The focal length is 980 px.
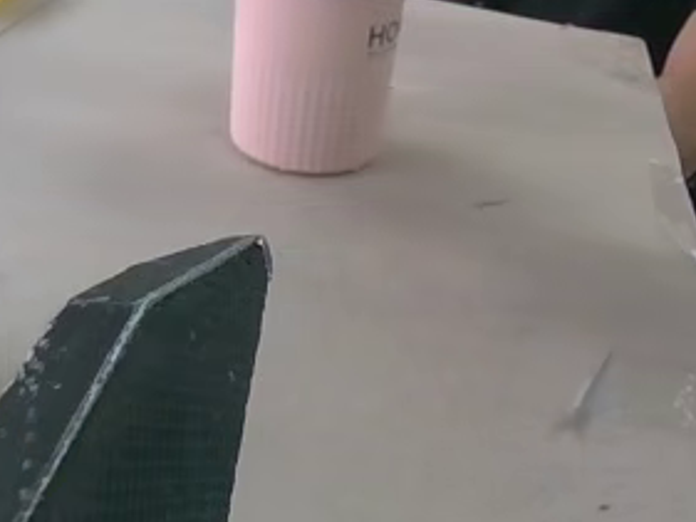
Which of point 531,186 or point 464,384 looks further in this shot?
point 531,186

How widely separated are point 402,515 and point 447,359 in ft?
0.257

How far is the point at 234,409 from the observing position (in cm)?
9.4

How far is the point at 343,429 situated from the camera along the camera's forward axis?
325mm

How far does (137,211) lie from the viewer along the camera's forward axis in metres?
0.427

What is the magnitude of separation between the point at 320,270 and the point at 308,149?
0.252 feet

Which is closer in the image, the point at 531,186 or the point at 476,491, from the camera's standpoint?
the point at 476,491

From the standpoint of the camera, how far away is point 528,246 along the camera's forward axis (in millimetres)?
433

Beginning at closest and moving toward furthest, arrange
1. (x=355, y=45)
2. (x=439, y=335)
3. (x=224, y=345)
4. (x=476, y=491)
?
1. (x=224, y=345)
2. (x=476, y=491)
3. (x=439, y=335)
4. (x=355, y=45)

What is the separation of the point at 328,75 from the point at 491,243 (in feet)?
0.340

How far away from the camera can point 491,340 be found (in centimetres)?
37.3

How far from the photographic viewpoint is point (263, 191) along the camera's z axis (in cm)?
45.0

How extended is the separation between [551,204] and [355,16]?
0.428 feet

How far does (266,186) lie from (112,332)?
0.379m

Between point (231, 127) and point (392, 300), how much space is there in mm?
145

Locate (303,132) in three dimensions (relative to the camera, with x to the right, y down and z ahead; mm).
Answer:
(-19, -59, 449)

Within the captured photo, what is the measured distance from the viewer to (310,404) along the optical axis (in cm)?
33.4

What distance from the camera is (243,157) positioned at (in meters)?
0.475

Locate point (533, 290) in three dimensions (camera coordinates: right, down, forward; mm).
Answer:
(78, 13, 403)

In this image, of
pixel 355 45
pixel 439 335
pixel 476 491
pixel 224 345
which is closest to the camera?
pixel 224 345

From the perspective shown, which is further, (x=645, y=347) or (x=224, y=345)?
(x=645, y=347)

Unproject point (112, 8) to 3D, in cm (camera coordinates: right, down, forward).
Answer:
(-14.3, -15.7, 62.9)

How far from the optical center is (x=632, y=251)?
1.423 feet
